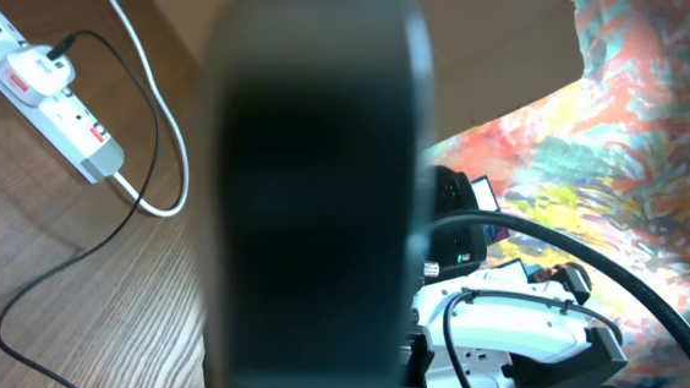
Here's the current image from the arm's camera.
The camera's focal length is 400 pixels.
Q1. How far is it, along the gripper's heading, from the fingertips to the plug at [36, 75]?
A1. 341 mm.

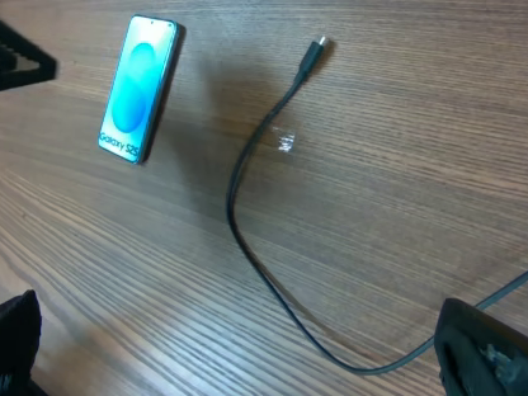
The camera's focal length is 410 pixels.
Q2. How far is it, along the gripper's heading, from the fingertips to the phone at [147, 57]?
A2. 346 mm.

